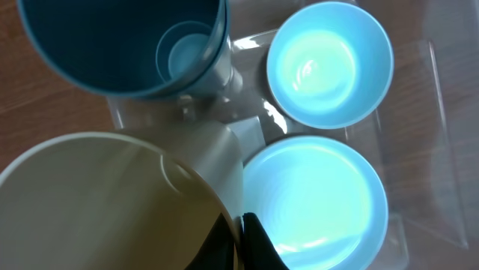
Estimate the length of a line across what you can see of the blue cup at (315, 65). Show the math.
Physical size ≈ 12.2 cm
Edge pixels: (267, 65), (393, 65)
Size in the image = 393 − 267 = 126 px
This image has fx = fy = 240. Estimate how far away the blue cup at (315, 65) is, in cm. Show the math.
Distance = focal length × physical size ÷ size in the image = 240 × 12.2 ÷ 126 = 23.2 cm
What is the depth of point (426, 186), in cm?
31.3
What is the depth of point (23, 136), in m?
0.330
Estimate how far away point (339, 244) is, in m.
0.307
